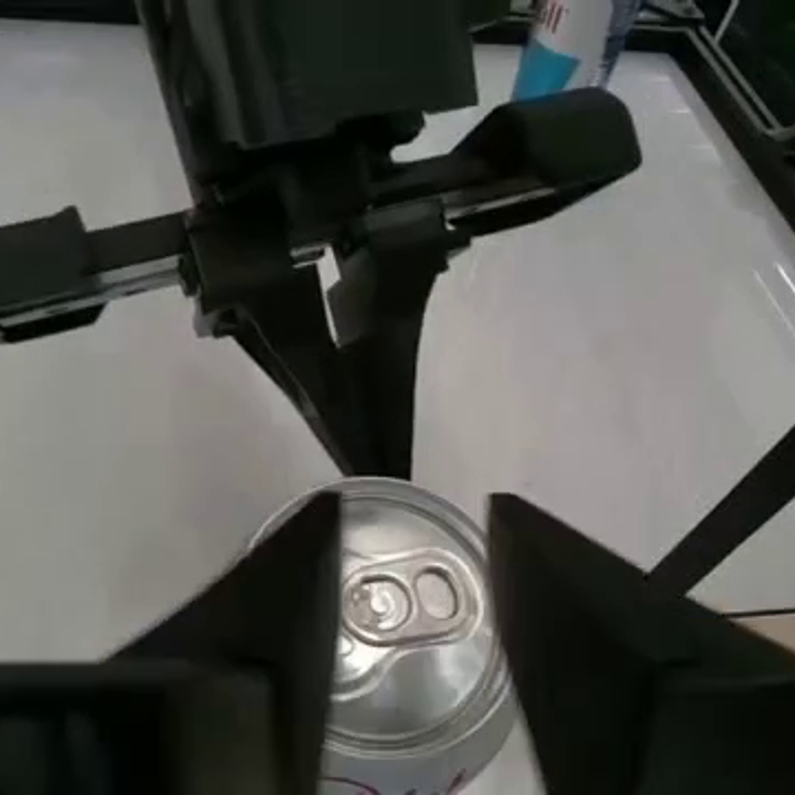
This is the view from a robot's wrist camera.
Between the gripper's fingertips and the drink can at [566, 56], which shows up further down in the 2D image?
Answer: The gripper's fingertips.
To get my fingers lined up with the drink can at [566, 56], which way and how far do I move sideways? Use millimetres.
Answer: Right 106mm.
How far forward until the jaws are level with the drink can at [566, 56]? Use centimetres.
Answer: Approx. 33.5cm.
